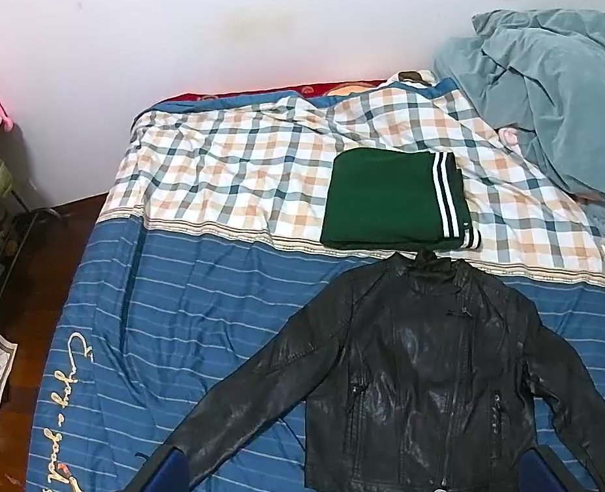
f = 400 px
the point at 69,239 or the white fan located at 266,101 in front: no white fan in view
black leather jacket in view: yes
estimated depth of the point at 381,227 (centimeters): 81.3
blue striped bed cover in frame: yes
